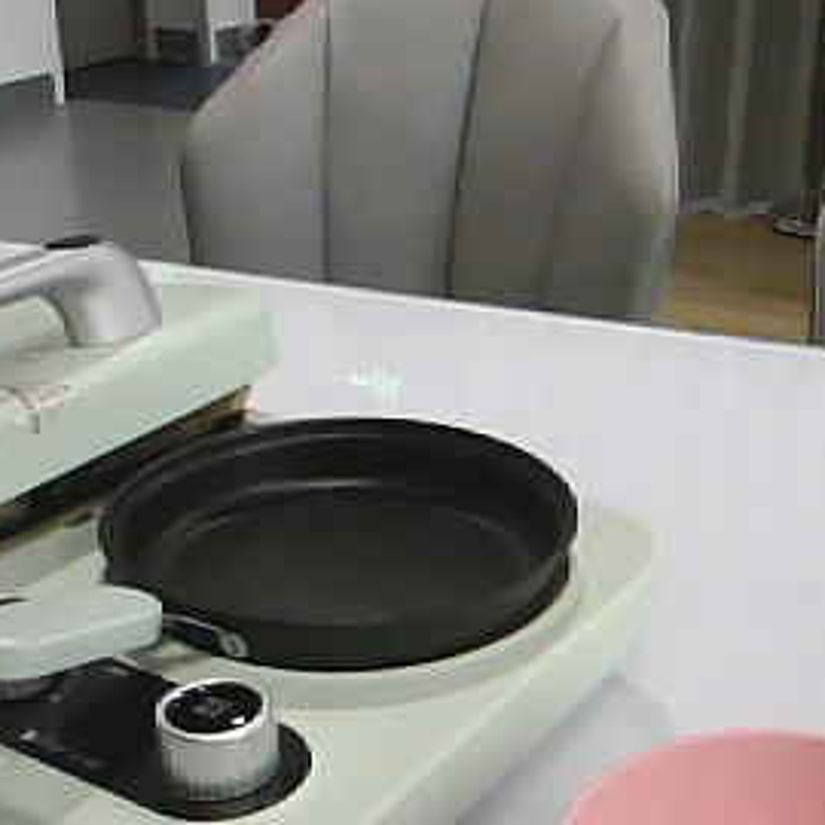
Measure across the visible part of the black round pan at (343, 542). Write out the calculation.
Real span: about 15.5 cm
Edge pixels: (102, 545), (569, 545)
Apparent span = 569 - 102 = 467 px
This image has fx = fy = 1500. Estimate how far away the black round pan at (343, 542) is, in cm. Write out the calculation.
Distance from the camera = focal length * real span / apparent span = 1500 * 15.5 / 467 = 49.8 cm
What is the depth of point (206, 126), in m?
1.370
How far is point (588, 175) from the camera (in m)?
1.301
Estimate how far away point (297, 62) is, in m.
1.391
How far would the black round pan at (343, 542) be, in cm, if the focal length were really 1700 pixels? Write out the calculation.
Distance from the camera = focal length * real span / apparent span = 1700 * 15.5 / 467 = 56.4 cm
